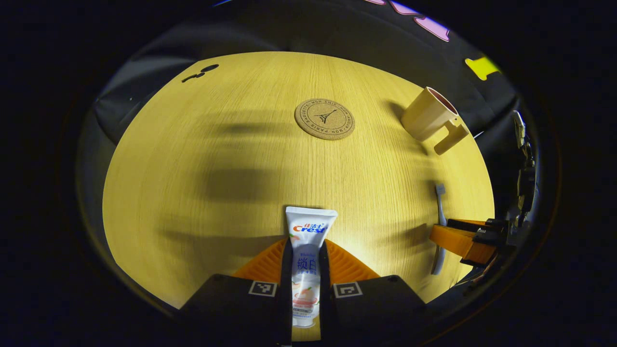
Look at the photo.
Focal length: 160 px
Prompt: depth check: the round cork coaster located at (324, 119) beyond the spot at (363, 277)? Return a boolean.
Response: true

Prompt: Please tell me the depth of the toothpaste located at (308, 250) as seen from the camera. Give it in cm. Just the number.
Response: 12.2

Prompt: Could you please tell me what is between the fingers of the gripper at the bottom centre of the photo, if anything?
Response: A Crest toothpaste tube

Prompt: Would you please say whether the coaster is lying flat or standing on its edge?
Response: Lying flat

Prompt: How far does the desktop located at (193, 168) lie from the point of view of this shot (cm)? Just the number.
Response: 15.0

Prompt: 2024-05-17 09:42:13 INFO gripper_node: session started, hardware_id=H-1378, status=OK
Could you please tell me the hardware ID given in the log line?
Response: H-1378

Prompt: Which is farther away in this picture, the spot at (371, 202) or the spot at (197, 226)?
Response: spot at (371, 202)

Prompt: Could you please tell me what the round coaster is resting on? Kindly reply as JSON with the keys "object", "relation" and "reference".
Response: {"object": "round coaster", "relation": "on", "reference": "wooden table"}

